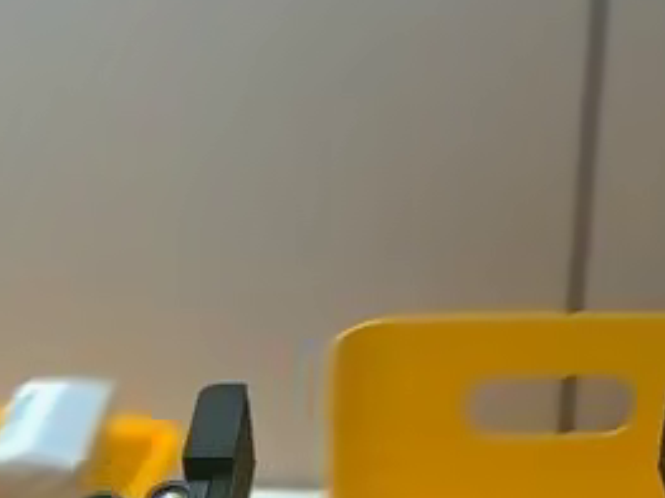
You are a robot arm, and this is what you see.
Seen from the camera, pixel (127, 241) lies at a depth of 0.49m.
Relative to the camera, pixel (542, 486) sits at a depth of 0.46m.
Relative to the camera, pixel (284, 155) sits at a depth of 0.46m.
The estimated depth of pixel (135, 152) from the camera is 0.47m.
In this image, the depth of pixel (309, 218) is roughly 0.47m.
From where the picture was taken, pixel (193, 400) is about 0.52m away.
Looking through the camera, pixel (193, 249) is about 0.49m away.
